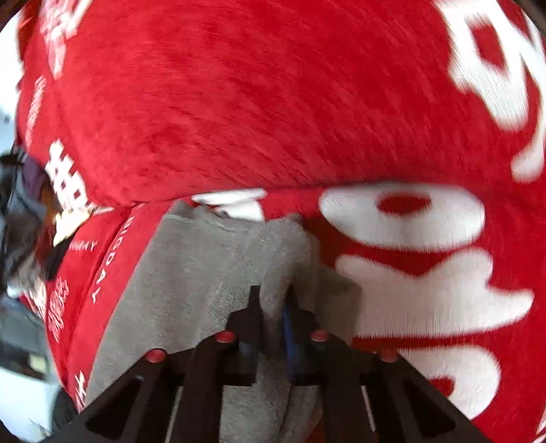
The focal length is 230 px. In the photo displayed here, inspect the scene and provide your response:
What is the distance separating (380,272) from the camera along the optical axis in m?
0.144

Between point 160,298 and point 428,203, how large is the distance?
9.50 inches

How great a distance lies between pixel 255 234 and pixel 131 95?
16.4 cm

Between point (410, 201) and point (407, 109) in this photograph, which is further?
point (410, 201)

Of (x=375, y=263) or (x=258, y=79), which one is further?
(x=375, y=263)

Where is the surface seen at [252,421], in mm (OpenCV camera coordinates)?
(-12, 112, 90)

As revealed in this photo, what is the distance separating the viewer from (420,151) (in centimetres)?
10.7

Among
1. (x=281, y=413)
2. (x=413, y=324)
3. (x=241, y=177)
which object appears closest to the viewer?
(x=281, y=413)

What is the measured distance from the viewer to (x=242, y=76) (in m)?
0.109

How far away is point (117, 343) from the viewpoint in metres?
0.156

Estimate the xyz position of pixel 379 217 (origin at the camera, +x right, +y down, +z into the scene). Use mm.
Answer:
(80, -4, 157)

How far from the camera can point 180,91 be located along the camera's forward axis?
128mm

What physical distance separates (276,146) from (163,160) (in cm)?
11.6

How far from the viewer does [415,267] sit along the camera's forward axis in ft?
0.442

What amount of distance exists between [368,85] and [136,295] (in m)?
0.247

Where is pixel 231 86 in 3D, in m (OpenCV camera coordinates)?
(-0.025, -0.081, 0.117)

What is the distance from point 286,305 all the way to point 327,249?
78 mm

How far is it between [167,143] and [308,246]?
0.144 meters

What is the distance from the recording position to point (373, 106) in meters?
0.098

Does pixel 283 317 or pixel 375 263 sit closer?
pixel 283 317

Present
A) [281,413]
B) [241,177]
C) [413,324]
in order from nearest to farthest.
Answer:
[281,413]
[413,324]
[241,177]

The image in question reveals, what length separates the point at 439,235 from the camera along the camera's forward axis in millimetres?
135

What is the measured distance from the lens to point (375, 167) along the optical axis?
131 millimetres
